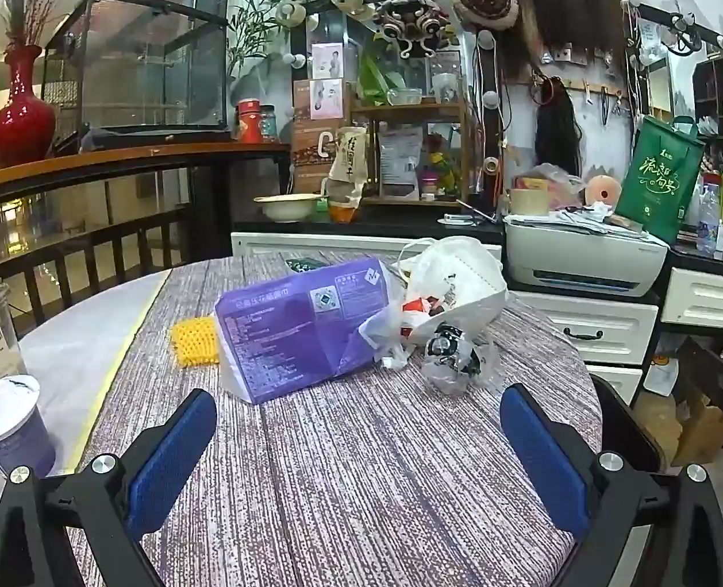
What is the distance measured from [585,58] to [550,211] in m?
0.644

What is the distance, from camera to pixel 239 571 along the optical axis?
0.135 metres

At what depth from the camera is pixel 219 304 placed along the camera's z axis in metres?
0.278

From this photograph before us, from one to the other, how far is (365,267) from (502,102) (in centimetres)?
98.4

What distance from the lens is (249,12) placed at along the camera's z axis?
1.079 m

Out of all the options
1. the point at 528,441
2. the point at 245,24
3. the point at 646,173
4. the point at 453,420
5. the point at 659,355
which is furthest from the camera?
the point at 245,24

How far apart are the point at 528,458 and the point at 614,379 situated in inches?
36.77

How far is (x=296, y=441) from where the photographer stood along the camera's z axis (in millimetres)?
239

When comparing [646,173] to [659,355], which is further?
[659,355]

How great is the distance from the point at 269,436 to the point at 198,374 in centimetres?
12.3

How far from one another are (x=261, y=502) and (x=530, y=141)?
120.0cm

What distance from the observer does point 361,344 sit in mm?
307

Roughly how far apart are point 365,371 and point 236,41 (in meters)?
1.510

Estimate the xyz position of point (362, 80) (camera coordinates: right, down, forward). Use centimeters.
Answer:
(0.5, -64.4, 92.8)

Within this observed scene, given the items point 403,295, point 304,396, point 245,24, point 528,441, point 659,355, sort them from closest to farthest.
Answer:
point 528,441 < point 304,396 < point 403,295 < point 659,355 < point 245,24

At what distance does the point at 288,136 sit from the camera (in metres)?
1.210

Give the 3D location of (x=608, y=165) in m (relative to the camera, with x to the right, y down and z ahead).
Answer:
(0.844, -0.432, 0.929)

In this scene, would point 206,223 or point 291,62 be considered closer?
point 291,62

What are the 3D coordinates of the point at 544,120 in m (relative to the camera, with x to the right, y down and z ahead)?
(0.587, -0.552, 0.923)

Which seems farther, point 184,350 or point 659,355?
point 659,355

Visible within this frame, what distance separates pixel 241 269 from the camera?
26.17 inches

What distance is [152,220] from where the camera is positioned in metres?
1.357

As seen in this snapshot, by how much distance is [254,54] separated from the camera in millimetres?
1195
